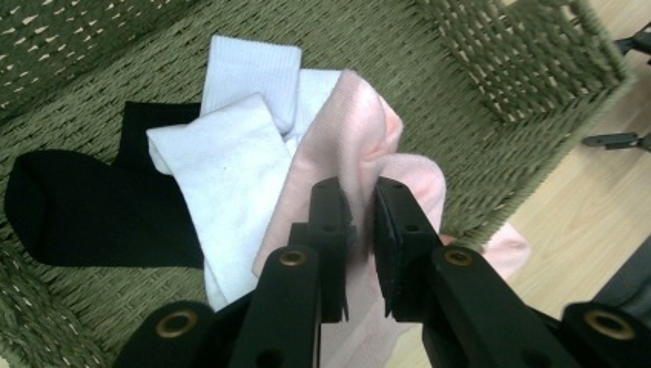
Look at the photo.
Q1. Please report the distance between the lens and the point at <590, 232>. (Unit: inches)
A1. 13.4in

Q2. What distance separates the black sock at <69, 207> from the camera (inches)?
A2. 8.8in

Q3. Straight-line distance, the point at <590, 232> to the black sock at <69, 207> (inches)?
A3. 18.2in

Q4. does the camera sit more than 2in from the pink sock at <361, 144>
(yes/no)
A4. yes

